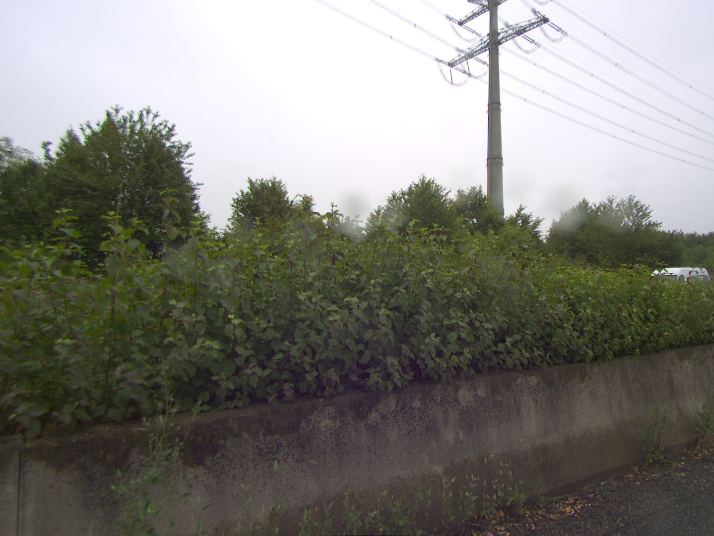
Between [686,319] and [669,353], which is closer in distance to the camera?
[669,353]

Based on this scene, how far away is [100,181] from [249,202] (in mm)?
10017

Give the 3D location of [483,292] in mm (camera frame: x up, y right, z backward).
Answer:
(-181, 976, -3347)

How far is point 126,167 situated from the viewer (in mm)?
25653

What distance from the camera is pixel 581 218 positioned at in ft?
158

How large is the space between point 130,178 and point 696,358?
1003 inches

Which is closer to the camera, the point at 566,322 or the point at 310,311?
the point at 310,311

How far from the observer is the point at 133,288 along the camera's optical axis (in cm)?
211

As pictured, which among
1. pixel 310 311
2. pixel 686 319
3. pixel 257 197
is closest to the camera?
pixel 310 311

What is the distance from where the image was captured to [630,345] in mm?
3803

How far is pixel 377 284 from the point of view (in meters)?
3.01

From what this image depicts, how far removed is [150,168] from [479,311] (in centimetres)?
2710

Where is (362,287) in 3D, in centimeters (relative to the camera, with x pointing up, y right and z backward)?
(-12, 4, -282)

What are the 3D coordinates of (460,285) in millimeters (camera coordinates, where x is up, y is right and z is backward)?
(-134, 823, -3465)

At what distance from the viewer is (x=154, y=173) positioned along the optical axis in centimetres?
2529

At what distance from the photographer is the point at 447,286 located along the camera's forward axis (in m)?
3.10

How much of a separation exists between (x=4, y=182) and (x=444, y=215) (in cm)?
2501

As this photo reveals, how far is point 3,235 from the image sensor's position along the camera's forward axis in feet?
74.7

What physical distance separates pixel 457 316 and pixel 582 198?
55383 millimetres

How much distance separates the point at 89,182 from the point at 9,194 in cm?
366

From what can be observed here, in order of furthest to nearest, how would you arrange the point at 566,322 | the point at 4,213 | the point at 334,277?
the point at 4,213 → the point at 566,322 → the point at 334,277

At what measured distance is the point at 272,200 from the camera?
3178 centimetres

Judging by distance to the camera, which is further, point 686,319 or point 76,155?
point 76,155
